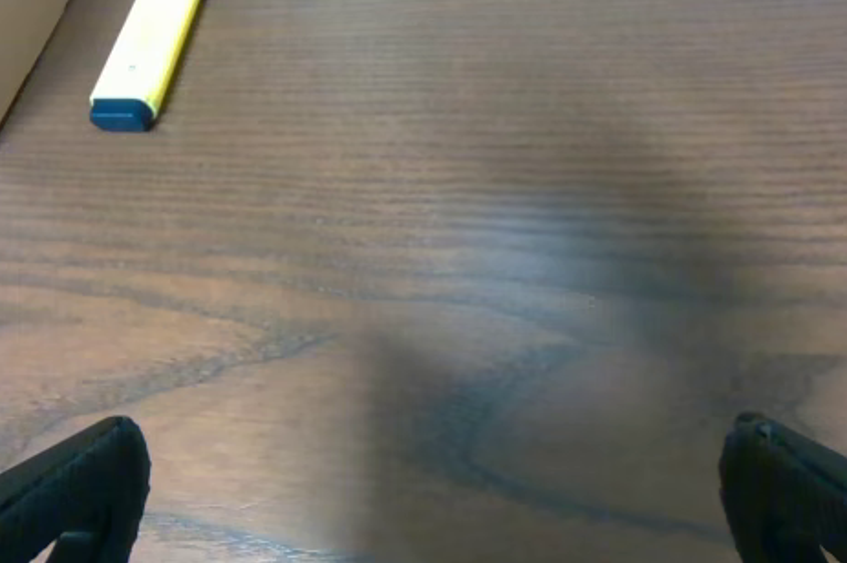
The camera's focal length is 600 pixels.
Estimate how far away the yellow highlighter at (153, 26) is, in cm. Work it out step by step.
Real size: about 2.8 cm
Edges: (128, 15), (186, 41)
Apparent size = sqrt((186 - 128)^2 + (41 - 15)^2) = 64 px
Distance = focal length * real size / apparent size = 600 * 2.8 / 64 = 26.2 cm
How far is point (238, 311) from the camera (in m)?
0.200
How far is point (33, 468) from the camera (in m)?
0.072
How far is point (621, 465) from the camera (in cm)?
17.1
